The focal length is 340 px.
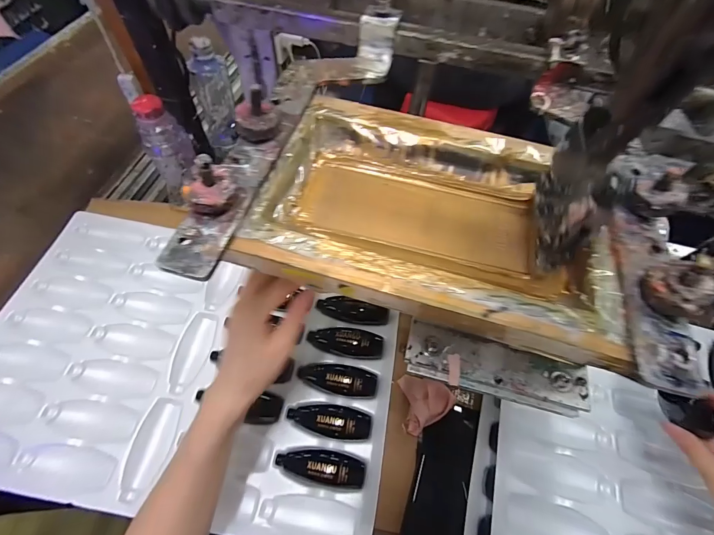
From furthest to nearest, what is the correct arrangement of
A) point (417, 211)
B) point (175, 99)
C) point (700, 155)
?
point (175, 99)
point (700, 155)
point (417, 211)

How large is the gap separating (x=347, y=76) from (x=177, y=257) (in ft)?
0.680

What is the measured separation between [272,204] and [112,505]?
0.400 meters

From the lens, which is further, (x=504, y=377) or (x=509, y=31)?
(x=509, y=31)

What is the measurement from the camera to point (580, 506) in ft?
1.181

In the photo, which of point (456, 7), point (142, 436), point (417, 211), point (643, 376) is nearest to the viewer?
point (643, 376)

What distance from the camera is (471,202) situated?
0.856 ft

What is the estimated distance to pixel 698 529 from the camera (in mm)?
355

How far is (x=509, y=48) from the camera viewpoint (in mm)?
288

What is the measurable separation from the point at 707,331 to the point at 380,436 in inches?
18.28

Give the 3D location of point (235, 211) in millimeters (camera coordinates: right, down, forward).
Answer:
(-75, -35, 212)

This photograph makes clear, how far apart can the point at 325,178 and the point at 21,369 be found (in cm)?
48.4

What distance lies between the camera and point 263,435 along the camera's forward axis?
42.0cm

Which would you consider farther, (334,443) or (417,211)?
(334,443)

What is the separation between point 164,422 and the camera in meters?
0.426

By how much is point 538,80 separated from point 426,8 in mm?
122

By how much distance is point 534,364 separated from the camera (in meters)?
0.269

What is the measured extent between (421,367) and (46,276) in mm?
573

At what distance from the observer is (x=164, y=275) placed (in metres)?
0.513

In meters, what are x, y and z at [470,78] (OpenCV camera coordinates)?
(0.405, -0.675, 1.225)

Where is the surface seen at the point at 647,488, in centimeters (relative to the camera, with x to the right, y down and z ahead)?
(31.6, 24.1, 37.3)

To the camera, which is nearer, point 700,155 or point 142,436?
point 700,155

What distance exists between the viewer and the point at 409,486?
411mm
